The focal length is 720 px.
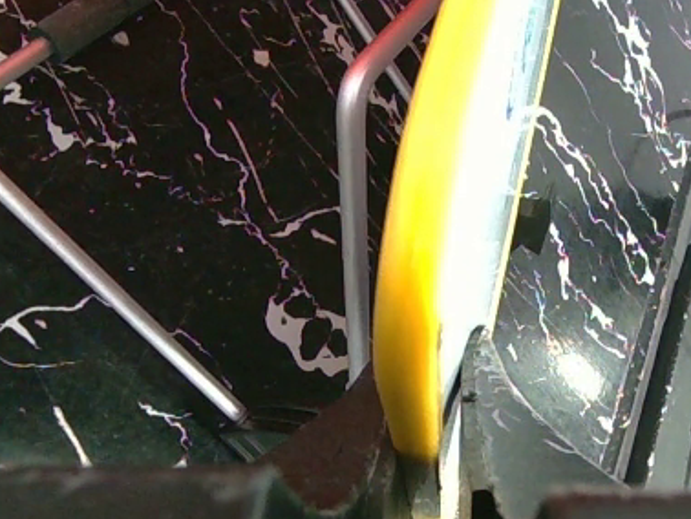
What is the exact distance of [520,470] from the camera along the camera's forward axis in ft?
0.275

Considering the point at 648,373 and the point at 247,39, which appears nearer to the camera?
the point at 247,39

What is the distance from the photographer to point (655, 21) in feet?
1.564

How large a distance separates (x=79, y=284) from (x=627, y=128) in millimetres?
343

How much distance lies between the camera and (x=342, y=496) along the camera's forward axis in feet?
0.246

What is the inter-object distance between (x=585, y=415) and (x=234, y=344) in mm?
205

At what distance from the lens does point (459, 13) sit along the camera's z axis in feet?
0.228

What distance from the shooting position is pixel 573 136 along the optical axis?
0.378 meters

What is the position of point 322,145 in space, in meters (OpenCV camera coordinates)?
(-0.007, -0.041, 0.261)

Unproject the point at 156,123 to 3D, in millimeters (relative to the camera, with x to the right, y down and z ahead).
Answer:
(-55, -41, 221)

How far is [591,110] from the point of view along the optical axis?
0.396m

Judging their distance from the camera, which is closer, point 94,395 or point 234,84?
point 94,395

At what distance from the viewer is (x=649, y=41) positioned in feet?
1.525

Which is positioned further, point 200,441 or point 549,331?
point 549,331

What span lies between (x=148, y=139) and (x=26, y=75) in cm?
3.5

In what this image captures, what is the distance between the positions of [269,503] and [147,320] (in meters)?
0.176

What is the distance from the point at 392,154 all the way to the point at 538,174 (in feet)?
0.339

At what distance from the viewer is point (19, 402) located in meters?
0.186

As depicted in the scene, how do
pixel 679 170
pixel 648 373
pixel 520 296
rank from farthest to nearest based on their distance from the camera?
pixel 679 170 > pixel 648 373 > pixel 520 296

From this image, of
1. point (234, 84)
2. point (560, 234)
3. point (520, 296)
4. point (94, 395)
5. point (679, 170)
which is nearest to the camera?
point (94, 395)

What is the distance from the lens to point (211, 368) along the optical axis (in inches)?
8.69

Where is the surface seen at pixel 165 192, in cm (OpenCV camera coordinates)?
(-5.2, -2.0, 22.0)
